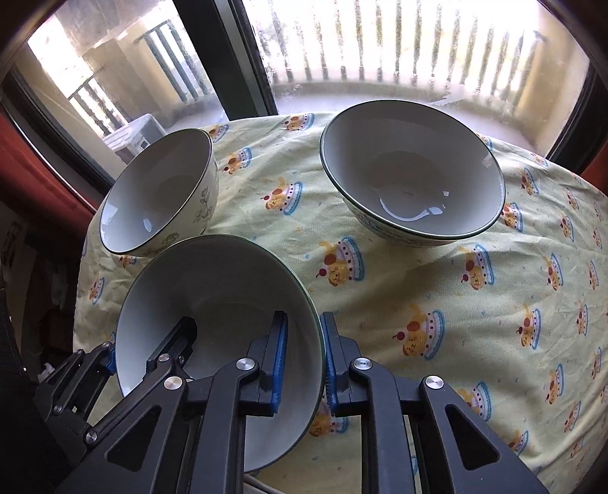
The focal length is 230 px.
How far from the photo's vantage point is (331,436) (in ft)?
0.417

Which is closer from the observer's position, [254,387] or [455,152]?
[254,387]

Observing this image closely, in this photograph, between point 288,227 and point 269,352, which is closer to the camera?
point 269,352

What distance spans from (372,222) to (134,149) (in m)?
1.380

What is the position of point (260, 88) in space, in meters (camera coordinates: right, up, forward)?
(-0.083, 0.344, 0.369)

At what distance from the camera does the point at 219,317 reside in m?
0.141

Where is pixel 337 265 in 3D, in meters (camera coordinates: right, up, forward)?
(0.026, -0.003, 0.174)

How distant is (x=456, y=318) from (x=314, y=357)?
116 millimetres

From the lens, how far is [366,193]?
157 millimetres

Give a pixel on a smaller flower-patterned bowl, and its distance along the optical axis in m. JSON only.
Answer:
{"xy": [160, 198], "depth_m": 0.192}

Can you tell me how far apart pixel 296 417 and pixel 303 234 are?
136mm

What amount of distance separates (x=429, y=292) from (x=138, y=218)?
26.0cm

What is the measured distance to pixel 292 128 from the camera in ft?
0.787

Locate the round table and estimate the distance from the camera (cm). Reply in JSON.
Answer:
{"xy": [494, 304], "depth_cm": 13.8}

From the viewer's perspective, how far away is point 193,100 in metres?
1.703

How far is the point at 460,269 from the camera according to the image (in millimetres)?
155

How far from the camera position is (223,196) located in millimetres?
217

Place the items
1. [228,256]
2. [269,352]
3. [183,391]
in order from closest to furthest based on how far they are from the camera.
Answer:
[183,391]
[269,352]
[228,256]

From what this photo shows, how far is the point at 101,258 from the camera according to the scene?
0.221m
